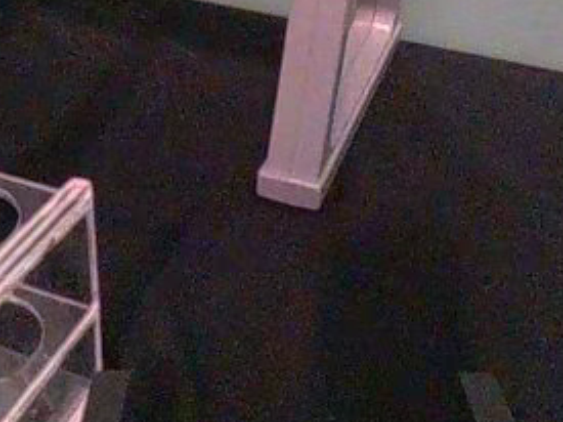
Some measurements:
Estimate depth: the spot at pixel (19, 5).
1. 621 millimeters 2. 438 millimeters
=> 2. 438 millimeters
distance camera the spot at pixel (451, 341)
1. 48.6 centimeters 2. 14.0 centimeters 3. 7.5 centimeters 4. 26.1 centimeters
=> 4. 26.1 centimeters
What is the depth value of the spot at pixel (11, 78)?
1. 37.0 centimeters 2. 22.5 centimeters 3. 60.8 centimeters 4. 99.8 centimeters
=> 1. 37.0 centimeters
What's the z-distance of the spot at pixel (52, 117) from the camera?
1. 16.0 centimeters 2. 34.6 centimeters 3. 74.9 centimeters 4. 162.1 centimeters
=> 2. 34.6 centimeters
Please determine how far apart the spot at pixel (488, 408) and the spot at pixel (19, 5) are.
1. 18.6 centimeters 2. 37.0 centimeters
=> 2. 37.0 centimeters
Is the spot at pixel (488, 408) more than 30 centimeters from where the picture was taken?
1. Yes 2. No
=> 2. No
